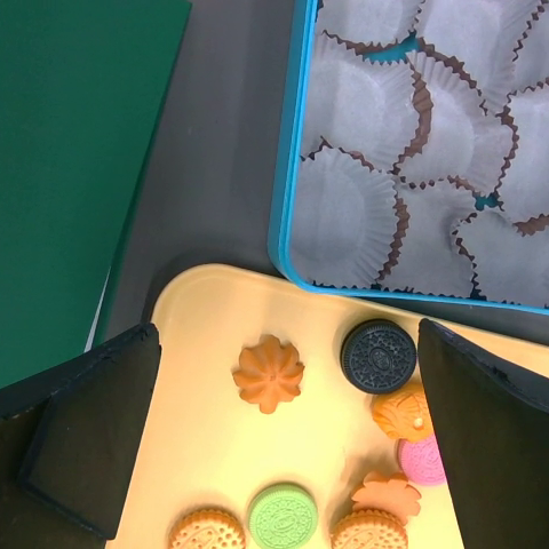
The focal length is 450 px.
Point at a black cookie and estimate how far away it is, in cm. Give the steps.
Position in the image: (378, 349)
Endpoints: (378, 320), (378, 394)
Apparent span = 394 − 320 = 74 px
Physical span ≈ 4.5 cm
Depth = focal length × physical span / apparent span = 450 × 4.5 / 74 = 27.4 cm
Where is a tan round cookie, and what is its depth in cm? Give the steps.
Position in the image: (363, 528)
Endpoints: (334, 529), (404, 529)
Apparent span = 404 − 334 = 70 px
Physical span ≈ 4.3 cm
Depth = focal length × physical span / apparent span = 450 × 4.3 / 70 = 27.6 cm
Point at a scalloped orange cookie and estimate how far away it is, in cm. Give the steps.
Position in the image: (207, 528)
Endpoints: (173, 529), (243, 529)
Apparent span = 243 − 173 = 70 px
Physical span ≈ 4.3 cm
Depth = focal length × physical span / apparent span = 450 × 4.3 / 70 = 27.6 cm
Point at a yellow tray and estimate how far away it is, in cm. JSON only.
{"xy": [211, 452], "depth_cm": 27.5}
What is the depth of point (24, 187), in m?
0.225
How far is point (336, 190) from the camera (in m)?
0.264
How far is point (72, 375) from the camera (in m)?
0.097
